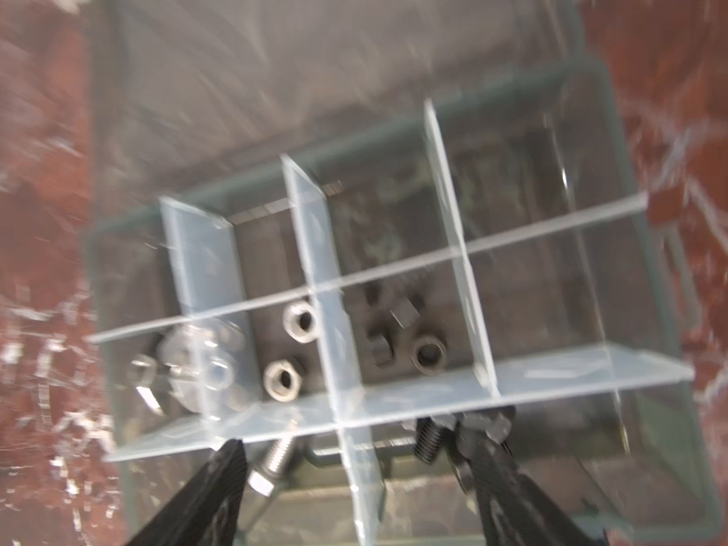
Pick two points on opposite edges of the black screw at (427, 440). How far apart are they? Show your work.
Real span ≈ 2.3 cm
Edge pixels: (420, 459), (435, 422)
Span in the image = √((435 - 420)² + (459 - 422)²) = 40 px
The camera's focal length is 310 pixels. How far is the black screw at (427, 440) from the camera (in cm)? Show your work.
Depth = focal length × real span / span in the image = 310 × 2.3 / 40 = 17.8 cm
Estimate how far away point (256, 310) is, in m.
0.220
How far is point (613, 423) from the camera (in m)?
0.172
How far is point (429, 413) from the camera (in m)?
0.138
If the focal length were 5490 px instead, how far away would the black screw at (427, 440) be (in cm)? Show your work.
Depth = focal length × real span / span in the image = 5490 × 2.3 / 40 = 315.7 cm
